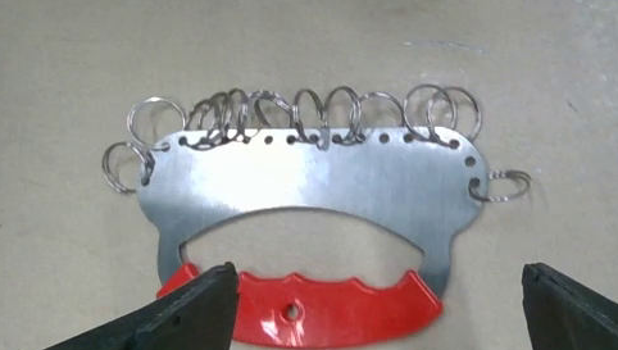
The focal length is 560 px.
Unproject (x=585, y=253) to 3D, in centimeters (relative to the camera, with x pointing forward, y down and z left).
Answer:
(19.8, 3.0, -10.4)

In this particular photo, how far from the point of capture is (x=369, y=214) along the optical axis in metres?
0.23

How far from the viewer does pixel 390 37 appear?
239 millimetres

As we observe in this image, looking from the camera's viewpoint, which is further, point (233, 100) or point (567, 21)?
point (233, 100)

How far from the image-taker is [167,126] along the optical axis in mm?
265

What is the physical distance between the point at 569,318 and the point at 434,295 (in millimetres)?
106

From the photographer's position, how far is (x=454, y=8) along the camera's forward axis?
0.23 metres

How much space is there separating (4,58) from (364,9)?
0.617 ft

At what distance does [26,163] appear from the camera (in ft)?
0.94

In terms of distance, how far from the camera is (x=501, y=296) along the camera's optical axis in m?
0.20

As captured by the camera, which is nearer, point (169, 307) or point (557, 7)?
point (169, 307)

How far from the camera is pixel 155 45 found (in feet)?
0.91

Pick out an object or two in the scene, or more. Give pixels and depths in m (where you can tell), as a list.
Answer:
- keyring (308,185)
- keys (310,114): 0.244 m

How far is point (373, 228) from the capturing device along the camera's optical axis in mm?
226

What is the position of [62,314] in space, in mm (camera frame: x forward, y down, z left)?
(263, 61, 107)

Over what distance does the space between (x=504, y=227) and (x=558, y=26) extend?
0.09 metres

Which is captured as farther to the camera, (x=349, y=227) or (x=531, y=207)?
(x=349, y=227)

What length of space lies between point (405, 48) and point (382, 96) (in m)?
0.02
